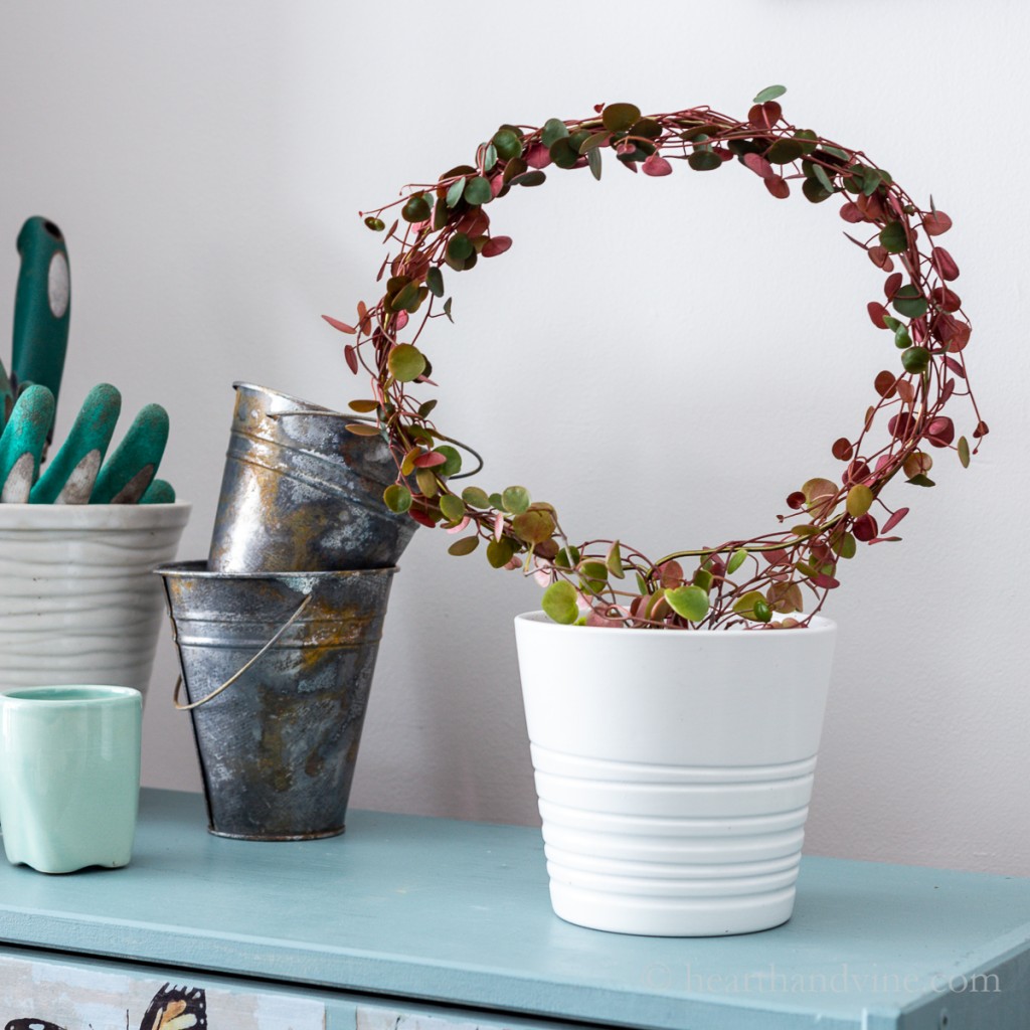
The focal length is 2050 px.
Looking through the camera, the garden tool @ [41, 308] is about 1.051 meters away.
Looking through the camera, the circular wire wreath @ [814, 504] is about 0.848 meters away.
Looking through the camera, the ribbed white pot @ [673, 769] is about 0.772 meters away.
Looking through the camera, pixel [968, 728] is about 0.955 meters away.
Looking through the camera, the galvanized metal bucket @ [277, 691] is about 0.913 meters away.
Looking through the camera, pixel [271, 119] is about 1.116 meters away.
